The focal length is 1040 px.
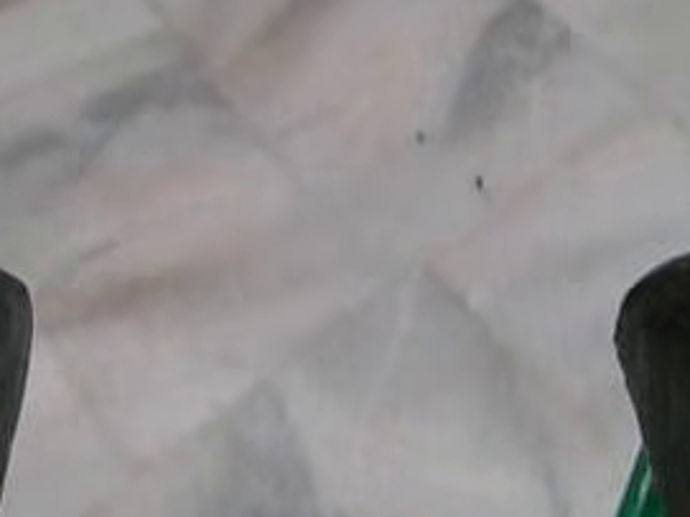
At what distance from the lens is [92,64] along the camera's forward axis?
1.046 metres

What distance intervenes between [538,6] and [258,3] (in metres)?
0.286

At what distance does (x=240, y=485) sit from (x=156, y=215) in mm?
269

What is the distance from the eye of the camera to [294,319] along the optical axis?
2.978 ft

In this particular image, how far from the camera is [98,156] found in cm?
99.2

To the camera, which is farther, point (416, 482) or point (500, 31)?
point (500, 31)

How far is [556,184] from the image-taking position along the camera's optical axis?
3.167 ft

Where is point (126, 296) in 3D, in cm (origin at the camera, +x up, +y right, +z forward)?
(-3.4, -19.7, 92.2)

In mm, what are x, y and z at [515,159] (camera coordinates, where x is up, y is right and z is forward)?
(93, 157, 978)

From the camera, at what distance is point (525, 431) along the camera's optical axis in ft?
2.812

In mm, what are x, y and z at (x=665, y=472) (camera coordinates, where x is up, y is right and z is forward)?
(-19, 28, 95)

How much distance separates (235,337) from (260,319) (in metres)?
0.027

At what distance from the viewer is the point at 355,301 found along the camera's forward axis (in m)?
0.914

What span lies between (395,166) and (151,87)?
0.261 m

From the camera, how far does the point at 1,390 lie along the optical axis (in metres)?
0.088

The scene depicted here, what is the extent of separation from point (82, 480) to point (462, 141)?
0.462m

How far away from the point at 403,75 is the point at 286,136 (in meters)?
0.133

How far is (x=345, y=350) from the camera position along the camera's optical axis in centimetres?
89.4

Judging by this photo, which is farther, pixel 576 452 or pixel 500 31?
pixel 500 31

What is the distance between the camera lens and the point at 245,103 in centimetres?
101.7
